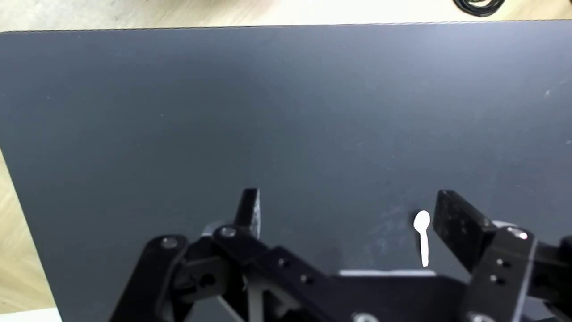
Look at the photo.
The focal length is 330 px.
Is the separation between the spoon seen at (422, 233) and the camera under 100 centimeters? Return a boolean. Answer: True
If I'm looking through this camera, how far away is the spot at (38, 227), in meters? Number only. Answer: 0.494
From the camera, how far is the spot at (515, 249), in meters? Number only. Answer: 0.107
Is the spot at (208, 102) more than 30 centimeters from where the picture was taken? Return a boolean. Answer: True
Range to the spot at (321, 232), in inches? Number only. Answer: 23.4
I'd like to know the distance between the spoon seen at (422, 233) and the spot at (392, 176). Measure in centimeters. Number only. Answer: 14.3
